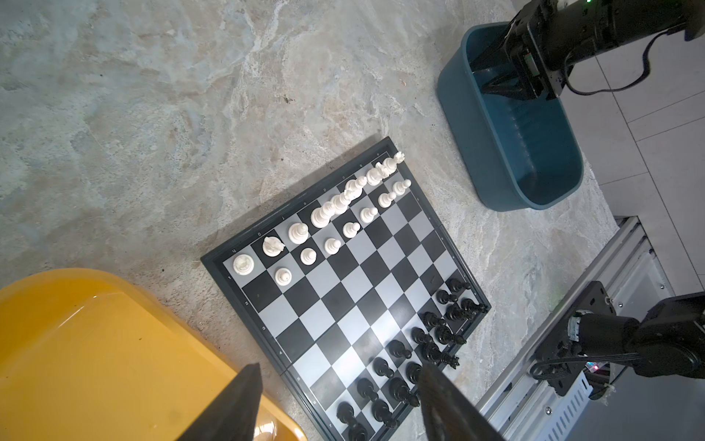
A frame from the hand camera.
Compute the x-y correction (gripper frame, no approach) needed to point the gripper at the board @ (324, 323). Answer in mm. Go 14 millimeters left and 101 millimeters down.
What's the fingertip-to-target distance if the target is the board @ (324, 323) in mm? About 161 millimeters straight-line.
